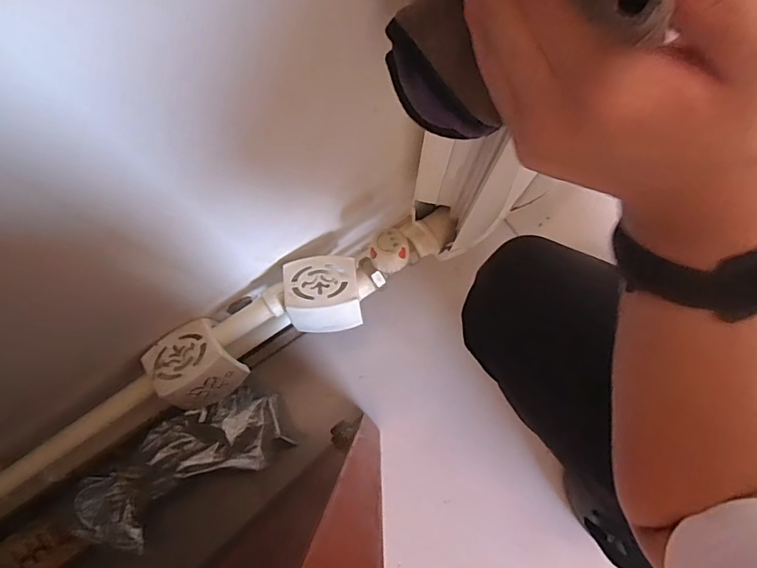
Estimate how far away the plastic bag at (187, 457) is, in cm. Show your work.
Edges: (77, 537), (279, 401)
True size ≈ 34.5 cm
Apparent size = √((279 - 77)² + (537 - 401)²) = 244 px
Focal length ≈ 470 px
Depth = focal length × true size / apparent size = 470 × 34.5 / 244 = 66.5 cm
